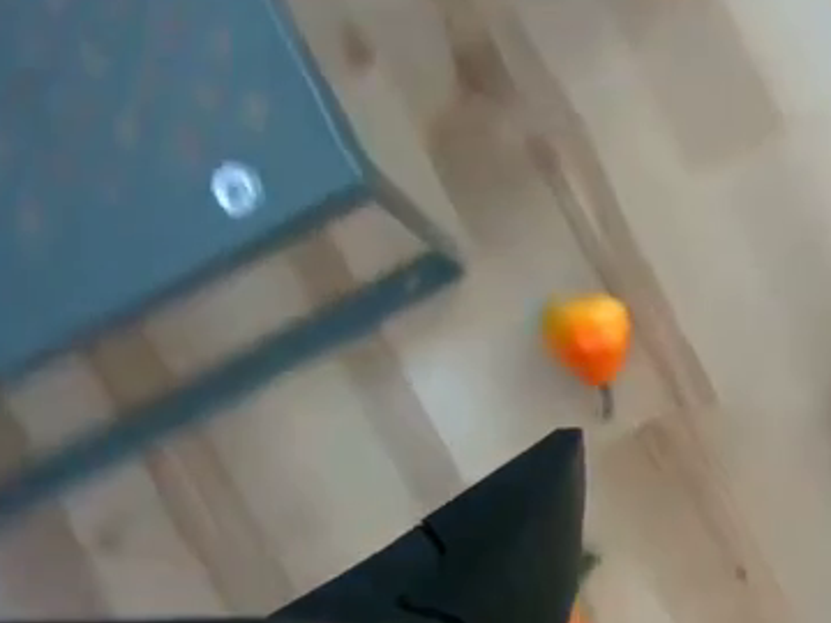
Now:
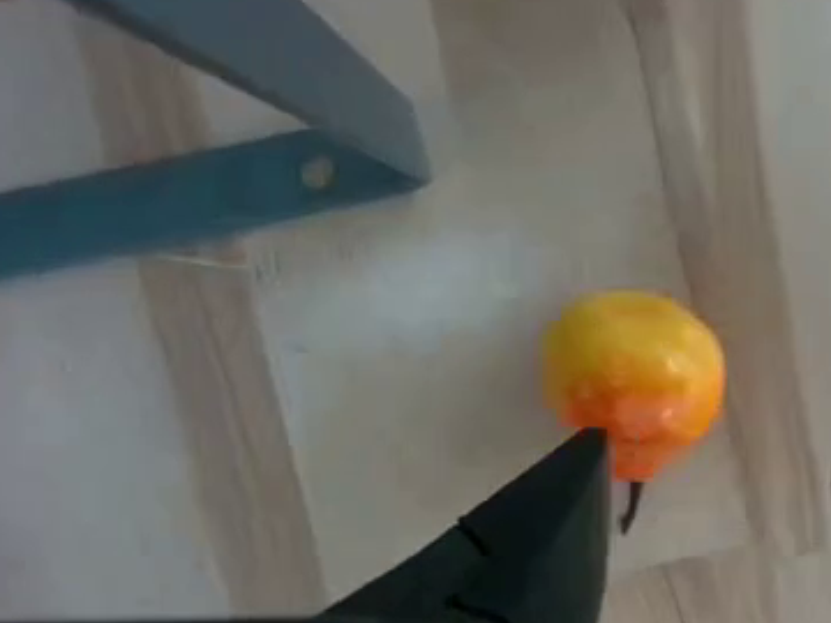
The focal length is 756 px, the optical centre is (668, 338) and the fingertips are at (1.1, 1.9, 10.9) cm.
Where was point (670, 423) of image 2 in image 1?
[610, 347]
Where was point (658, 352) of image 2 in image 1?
[593, 314]
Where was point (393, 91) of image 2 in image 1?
[442, 234]
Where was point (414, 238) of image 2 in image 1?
[466, 302]
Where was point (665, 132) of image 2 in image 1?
[573, 218]
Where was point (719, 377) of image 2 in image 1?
[628, 319]
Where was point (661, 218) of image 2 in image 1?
[581, 258]
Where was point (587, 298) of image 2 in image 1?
[553, 299]
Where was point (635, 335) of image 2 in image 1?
[580, 308]
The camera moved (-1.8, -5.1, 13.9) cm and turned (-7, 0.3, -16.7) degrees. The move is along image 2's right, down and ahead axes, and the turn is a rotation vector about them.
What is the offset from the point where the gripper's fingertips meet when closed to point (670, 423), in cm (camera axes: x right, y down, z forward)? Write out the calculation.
Match in image 1: (610, 347)
Lens distortion: small
Without the rotation = (610, 347) rotated by (7, -0.3, 16.7) degrees = (619, 238)
Shift in y = 238 - 423 = -185 px
Pixels from centre = 238 - 338 = -100 px
Depth = (focal length * move down - pixels from centre * move ahead) / shift = (756 * (-5.1) - (-100) * 13.9) / (-185) = (-3855.6 - (-1390)) / (-185) = -2465.6 / (-185) = 13.3 cm
Right of the camera = (x - centre x) * depth / focal length = (670 - 668) * 13.3 / 756 = 0.0 cm
Down from the camera = (y - centre y) * depth / focal length = (423 - 338) * 13.3 / 756 = 1.5 cm
From the fingertips = (right, down, depth) - fingertips = (0.0, 1.5, 13.3) - (1.1, 1.9, 10.9) = (-1.1, -0.4, 2.4) cm
Is that point where the fingertips would close? no
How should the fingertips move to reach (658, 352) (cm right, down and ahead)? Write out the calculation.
Match in image 1: (593, 314)
Lens distortion: small
Without the rotation = (593, 314) rotated by (7, -0.3, 16.7) degrees = (612, 200)
Shift in y = 200 - 352 = -152 px
Pixels from centre = 200 - 338 = -138 px
Depth = (focal length * move down - pixels from centre * move ahead) / shift = (756 * (-5.1) - (-138) * 13.9) / (-152) = (-3855.6 - (-1918.2)) / (-152) = -1937.4 / (-152) = 12.7 cm
Right of the camera = (x - centre x) * depth / focal length = (658 - 668) * 12.7 / 756 = -0.2 cm
Down from the camera = (y - centre y) * depth / focal length = (352 - 338) * 12.7 / 756 = 0.2 cm
From the fingertips = (right, down, depth) - fingertips = (-0.2, 0.2, 12.7) - (1.1, 1.9, 10.9) = (-1.3, -1.7, 1.8) cm
Is that point where the fingertips would close? no
